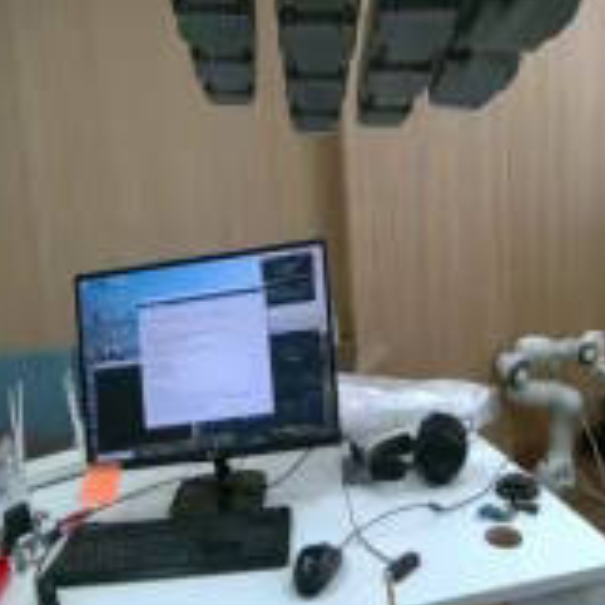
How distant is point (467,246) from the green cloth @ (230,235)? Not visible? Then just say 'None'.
None

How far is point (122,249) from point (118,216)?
approx. 13 centimetres

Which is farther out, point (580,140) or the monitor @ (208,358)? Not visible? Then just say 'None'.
point (580,140)

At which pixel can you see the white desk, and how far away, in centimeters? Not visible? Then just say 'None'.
(449,565), 81 centimetres

